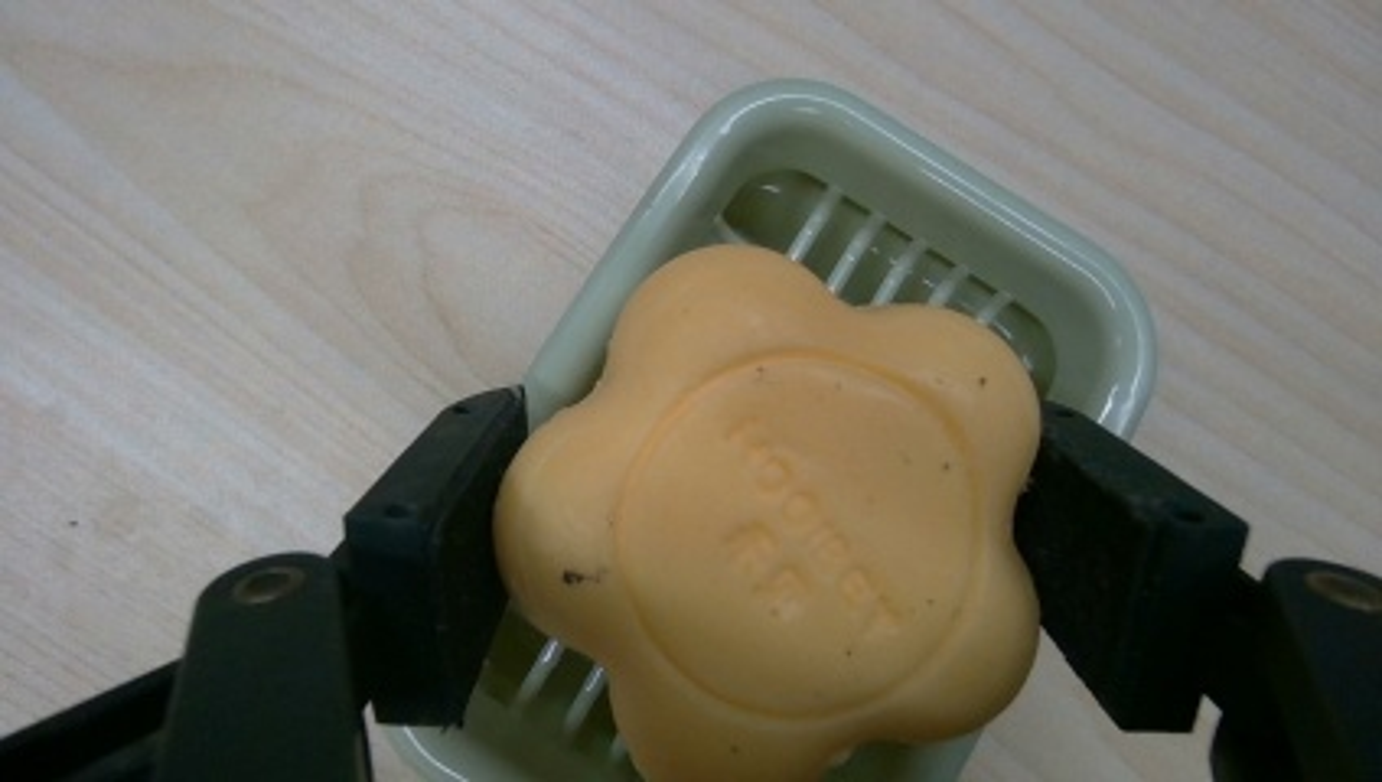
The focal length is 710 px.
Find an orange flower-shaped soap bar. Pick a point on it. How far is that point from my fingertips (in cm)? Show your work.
Where the fingertips would meet: at (745, 445), depth ≈ 11.2 cm
Orange flower-shaped soap bar: at (754, 513), depth ≈ 7.2 cm
Ahead = object depth − fingertip depth = 7.2 − 11.2 = -4.0 cm
Right of the fingertips ≈ -0.2 cm
Down from the fingertips ≈ 0.4 cm
Straight-line distance = √(ahead² + right² + down²) = √((-4.0)² + (-0.2)² + 0.4²) = 4.0 cm
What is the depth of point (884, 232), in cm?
13.0
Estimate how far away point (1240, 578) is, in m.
0.067
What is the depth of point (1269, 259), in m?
0.153
